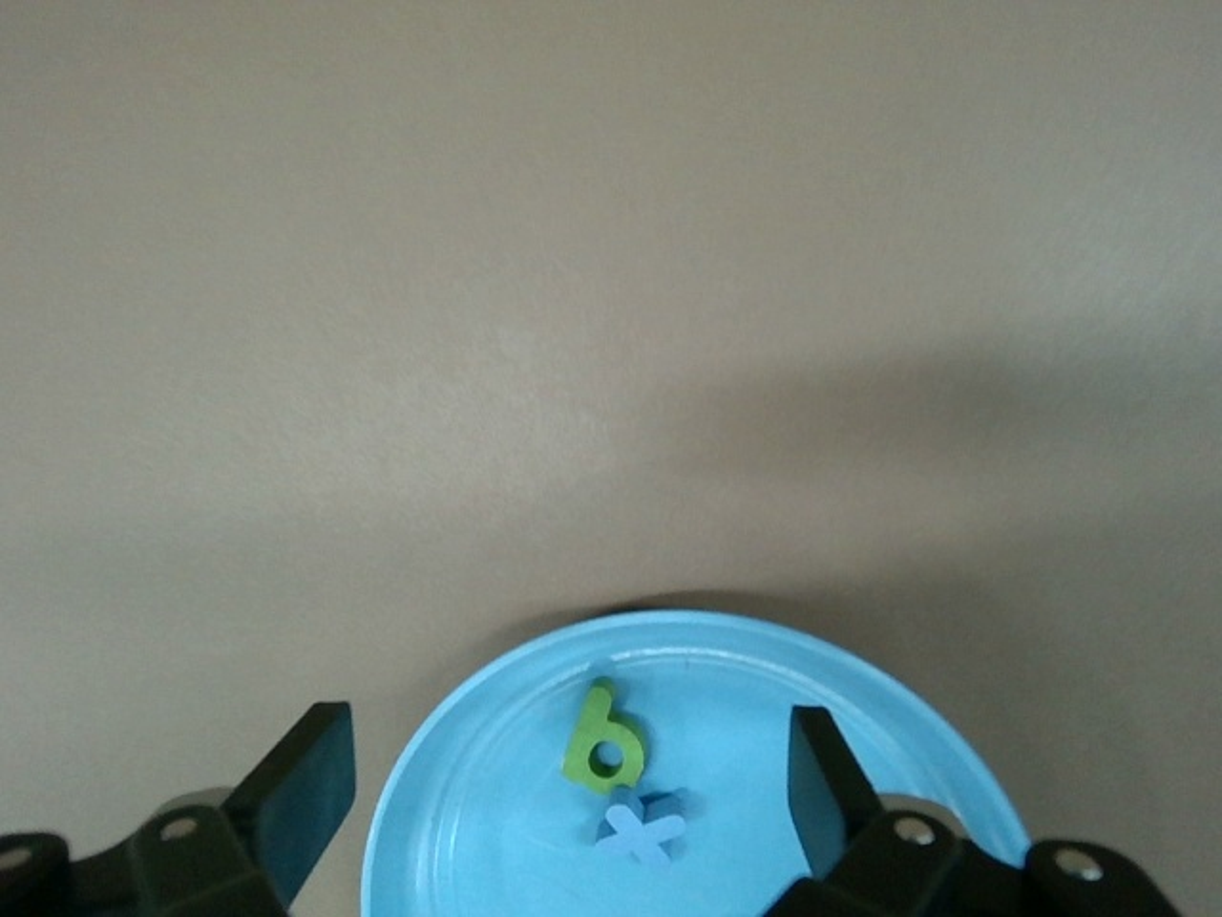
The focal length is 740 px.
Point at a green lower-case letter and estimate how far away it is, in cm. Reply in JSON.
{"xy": [604, 736], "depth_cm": 22.6}
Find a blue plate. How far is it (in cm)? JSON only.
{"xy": [459, 820], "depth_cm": 23.8}
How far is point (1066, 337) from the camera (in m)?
0.21
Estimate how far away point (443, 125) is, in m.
0.23
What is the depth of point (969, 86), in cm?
20.8
